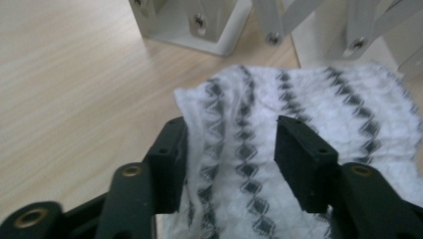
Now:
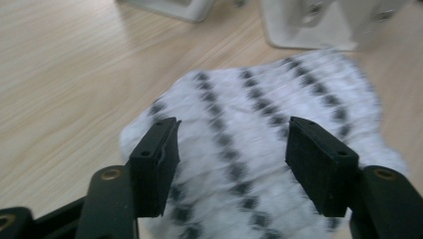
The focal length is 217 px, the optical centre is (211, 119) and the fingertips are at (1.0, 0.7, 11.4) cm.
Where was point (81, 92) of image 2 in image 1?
[110, 136]
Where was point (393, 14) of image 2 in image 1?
out of view
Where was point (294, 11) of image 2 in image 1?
[333, 45]
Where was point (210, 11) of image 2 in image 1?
[237, 44]
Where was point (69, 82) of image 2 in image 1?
[99, 126]
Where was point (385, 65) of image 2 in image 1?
out of view
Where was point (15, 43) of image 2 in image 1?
[49, 86]
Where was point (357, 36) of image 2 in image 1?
[404, 67]
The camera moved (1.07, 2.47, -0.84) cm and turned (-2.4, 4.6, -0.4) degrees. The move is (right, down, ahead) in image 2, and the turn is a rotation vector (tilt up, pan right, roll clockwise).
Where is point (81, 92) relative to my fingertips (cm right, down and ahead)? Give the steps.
Match in image 1: (110, 136)
Lens distortion: small
Without the rotation = (110, 136) rotated by (2.4, -4.6, 0.4) degrees = (88, 127)
Parallax in y = 127 − 92 = 35 px
Pixels from centre = 127 − 119 = 8 px
Depth = (focal length × move down − pixels from centre × move ahead) ÷ parallax = (217 × 2.47 − 8 × (-0.84)) ÷ 35 = (535.99 − (-6.72)) ÷ 35 = 542.71 ÷ 35 = 15.5 cm
Right of the camera = (x − centre x) × depth ÷ focal length = (81 − 211) × 15.5 ÷ 217 = -9.3 cm
Down from the camera = (y − centre y) × depth ÷ focal length = (92 − 119) × 15.5 ÷ 217 = -1.9 cm
Offset = (right, down, depth) − fingertips = (-9.3, -1.9, 15.5) − (1.0, 0.7, 11.4) = (-10.3, -2.6, 4.1) cm
Is that point where the fingertips would close? no
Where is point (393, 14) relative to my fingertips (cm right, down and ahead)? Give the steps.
Match in image 1: out of view, so can't triangulate
Estimated depth ≈ 15.8 cm
Right of the camera ≈ 13.4 cm
Down from the camera ≈ -7.7 cm
Offset = (right, down, depth) − fingertips = (13.4, -7.7, 15.8) − (1.0, 0.7, 11.4) = (12.4, -8.4, 4.4) cm
Is that point where the fingertips would close? no
